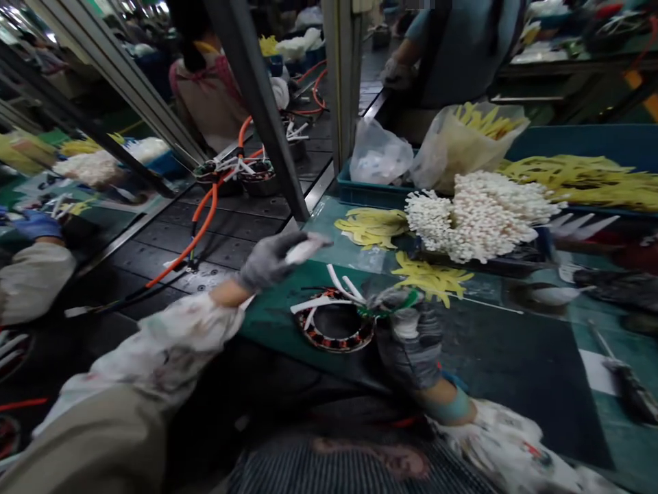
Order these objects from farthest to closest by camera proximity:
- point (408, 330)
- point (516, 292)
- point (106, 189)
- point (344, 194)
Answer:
point (106, 189), point (344, 194), point (516, 292), point (408, 330)

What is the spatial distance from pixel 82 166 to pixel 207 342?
0.791 meters

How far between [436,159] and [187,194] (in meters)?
0.697

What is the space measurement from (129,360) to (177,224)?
47.0 cm

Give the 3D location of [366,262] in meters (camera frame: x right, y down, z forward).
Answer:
(0.075, 0.042, 0.450)

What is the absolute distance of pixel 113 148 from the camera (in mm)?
453

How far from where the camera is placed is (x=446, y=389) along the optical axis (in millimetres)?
246

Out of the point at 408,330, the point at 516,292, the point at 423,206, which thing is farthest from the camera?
the point at 516,292

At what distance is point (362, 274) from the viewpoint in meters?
0.435

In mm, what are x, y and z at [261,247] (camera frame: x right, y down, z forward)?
(-84, 1, 260)

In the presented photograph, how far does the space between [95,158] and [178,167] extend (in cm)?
20.9

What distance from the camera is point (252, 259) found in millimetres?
266

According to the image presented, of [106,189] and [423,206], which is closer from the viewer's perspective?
[423,206]

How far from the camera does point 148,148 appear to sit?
2.147 ft

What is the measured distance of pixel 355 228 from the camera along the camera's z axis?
498 millimetres

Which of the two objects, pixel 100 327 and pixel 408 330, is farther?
pixel 100 327

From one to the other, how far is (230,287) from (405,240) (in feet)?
1.220

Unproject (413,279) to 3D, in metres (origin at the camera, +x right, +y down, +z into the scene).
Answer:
(0.156, 0.081, 0.427)

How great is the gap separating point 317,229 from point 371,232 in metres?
0.125

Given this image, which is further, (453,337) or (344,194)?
(344,194)

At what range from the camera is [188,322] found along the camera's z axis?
235mm

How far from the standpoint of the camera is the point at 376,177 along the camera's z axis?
50.4 cm

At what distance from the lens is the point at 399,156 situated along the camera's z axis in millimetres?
518
